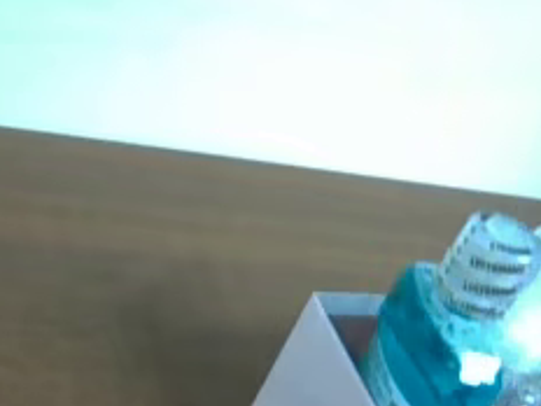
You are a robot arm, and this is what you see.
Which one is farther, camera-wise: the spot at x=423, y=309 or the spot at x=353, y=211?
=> spot at x=353, y=211
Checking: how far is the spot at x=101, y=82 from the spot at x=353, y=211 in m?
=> 0.235
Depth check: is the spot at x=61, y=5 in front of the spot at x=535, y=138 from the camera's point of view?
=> yes
